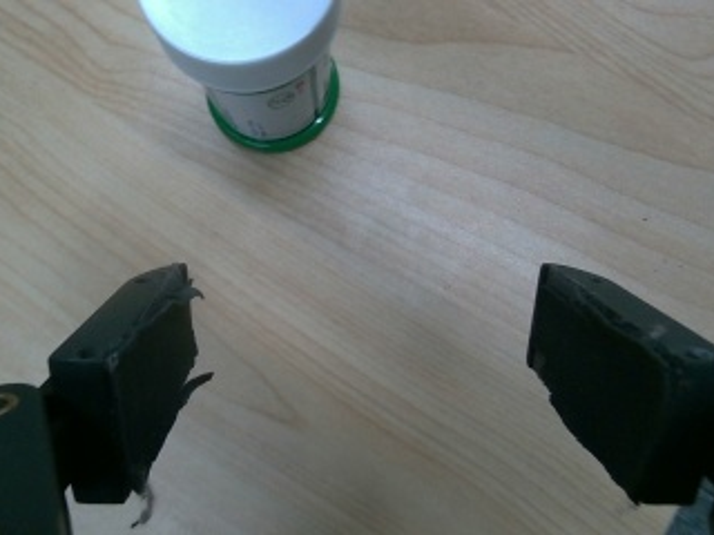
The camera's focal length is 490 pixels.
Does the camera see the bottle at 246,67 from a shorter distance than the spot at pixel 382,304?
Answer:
Yes
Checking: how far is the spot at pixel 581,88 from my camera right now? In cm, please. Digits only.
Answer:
14.6
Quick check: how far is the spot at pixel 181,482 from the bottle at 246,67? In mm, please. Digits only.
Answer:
110
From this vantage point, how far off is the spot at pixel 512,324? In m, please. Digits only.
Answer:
0.139
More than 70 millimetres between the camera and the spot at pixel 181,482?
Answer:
Yes
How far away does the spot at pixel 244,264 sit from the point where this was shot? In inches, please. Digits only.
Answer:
5.4
